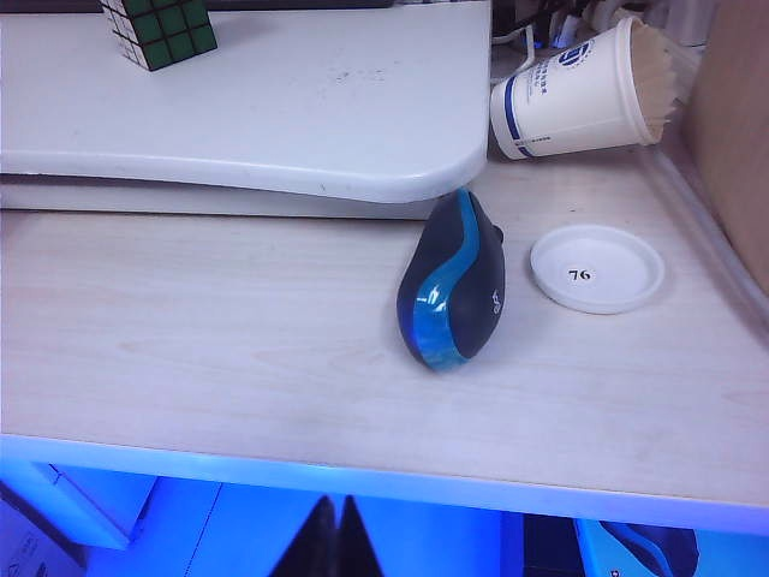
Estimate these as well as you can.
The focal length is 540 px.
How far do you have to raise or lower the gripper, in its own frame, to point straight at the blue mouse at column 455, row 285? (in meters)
down 0.040 metres
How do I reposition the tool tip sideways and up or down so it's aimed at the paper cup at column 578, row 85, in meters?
right 0.114 metres, up 0.013 metres
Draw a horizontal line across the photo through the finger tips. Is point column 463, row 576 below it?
yes
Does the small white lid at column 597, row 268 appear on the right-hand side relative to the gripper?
yes
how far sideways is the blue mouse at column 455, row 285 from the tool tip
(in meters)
right 0.034 metres
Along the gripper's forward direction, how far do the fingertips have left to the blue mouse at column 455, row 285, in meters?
0.138 metres
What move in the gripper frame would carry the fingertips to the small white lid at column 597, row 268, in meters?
right 0.119 metres, down 0.069 metres, forward 0.205 metres
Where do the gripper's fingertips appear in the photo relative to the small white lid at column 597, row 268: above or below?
below
